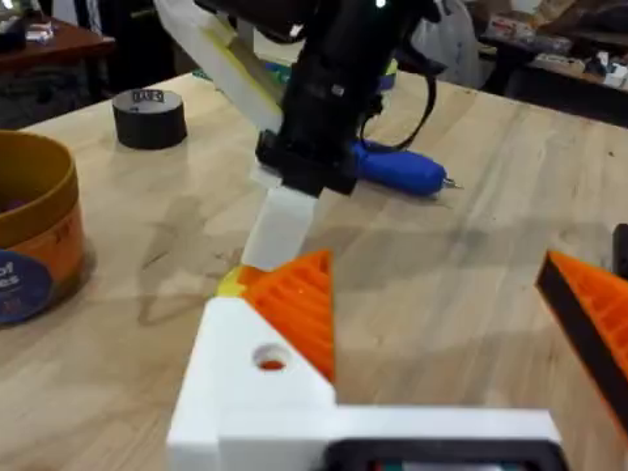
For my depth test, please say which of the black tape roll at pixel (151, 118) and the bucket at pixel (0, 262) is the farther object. The black tape roll
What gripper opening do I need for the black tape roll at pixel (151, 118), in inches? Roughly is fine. 3 inches
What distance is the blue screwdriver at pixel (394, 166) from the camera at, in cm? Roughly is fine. 56 centimeters
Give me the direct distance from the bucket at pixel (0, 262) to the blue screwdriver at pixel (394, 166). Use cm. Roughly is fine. 40 centimeters
